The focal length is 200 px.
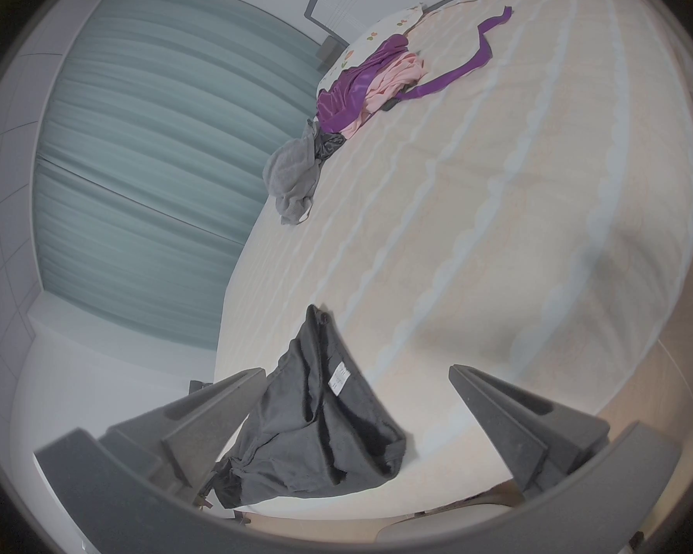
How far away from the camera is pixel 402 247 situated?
0.190 metres

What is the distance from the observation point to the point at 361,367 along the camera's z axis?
0.607ft

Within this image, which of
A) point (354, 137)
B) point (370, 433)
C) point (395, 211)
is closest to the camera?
point (370, 433)

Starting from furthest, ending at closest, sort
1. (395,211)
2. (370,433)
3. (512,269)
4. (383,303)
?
(395,211), (383,303), (370,433), (512,269)

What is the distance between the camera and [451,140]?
17.2 cm

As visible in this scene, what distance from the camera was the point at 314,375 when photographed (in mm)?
218

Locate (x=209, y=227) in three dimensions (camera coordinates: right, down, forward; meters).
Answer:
(-1.143, -0.403, 1.467)

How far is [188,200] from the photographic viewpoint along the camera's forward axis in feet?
4.197

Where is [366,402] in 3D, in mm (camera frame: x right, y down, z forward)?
(17, 111, 161)

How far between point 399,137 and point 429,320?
25.6 centimetres

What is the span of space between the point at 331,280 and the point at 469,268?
17.8 cm

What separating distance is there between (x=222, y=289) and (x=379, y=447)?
212.2 centimetres

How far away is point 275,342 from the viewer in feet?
1.186

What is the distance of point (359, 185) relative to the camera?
0.293m

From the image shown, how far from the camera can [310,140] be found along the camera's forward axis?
0.457 meters

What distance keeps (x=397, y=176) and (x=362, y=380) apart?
0.756 ft

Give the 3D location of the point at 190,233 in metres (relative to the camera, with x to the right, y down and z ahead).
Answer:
(-1.312, -0.355, 1.424)

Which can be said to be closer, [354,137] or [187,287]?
[354,137]

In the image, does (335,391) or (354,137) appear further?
(354,137)

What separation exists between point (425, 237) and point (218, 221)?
69.65 inches

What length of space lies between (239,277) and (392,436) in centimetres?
109.2

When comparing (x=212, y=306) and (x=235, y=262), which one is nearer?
(x=235, y=262)

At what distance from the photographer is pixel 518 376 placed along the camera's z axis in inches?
3.39
